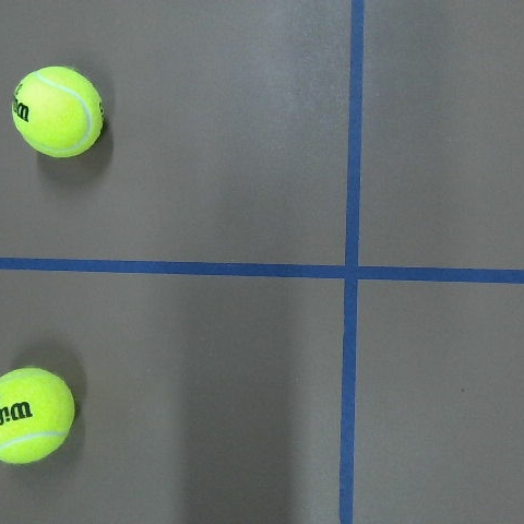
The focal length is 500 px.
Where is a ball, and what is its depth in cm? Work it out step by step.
Pixel: (25, 412)
Opposite edges: (24, 368), (24, 463)
Span in pixels = 463 - 368 = 95 px
Real span ~ 6.7 cm
Depth = focal length * real span / span in pixels = 500 * 6.7 / 95 = 35.3 cm
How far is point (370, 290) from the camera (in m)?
0.387
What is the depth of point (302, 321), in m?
0.391
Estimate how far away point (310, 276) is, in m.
0.394
